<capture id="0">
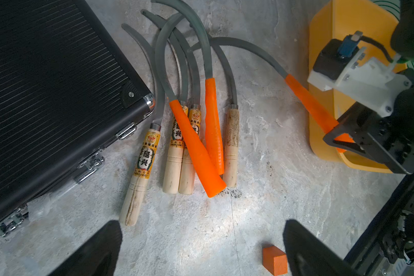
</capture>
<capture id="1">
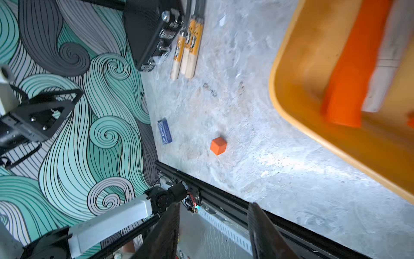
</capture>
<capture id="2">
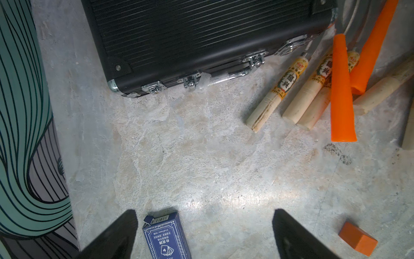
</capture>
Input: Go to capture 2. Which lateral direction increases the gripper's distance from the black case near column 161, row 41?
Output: Right
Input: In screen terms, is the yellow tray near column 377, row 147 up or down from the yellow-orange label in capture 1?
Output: Down
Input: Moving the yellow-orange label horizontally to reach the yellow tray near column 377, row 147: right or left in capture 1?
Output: Right
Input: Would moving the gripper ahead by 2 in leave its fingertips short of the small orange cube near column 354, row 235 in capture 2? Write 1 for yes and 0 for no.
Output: 1
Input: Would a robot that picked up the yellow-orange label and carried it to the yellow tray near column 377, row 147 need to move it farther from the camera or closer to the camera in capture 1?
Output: Closer
